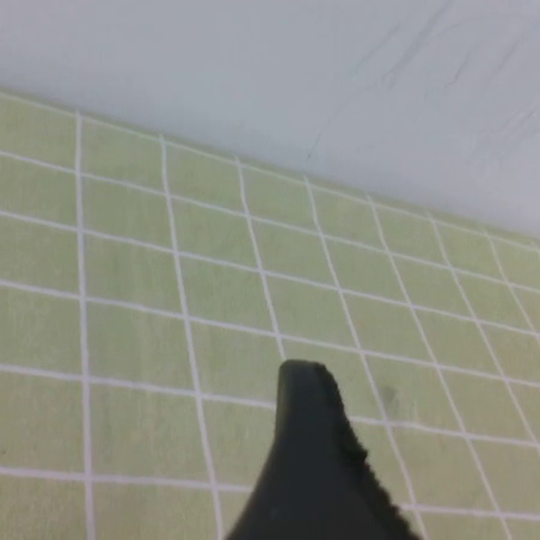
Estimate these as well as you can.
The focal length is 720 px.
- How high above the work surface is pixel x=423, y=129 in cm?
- Its height is 4.8 cm.
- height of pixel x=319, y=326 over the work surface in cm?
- It's 0.0 cm up.
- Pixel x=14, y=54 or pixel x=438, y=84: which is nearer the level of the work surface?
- It's pixel x=14, y=54.
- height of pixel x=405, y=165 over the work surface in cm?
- It's 2.1 cm up.
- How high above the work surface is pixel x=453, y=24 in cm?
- Its height is 11.2 cm.
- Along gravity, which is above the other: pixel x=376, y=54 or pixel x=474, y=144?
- Pixel x=376, y=54 is higher.
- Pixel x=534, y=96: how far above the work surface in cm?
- It's 9.1 cm up.
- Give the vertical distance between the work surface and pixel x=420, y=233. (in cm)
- It's 0.0 cm up.
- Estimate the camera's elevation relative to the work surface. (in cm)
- It's 22.3 cm up.
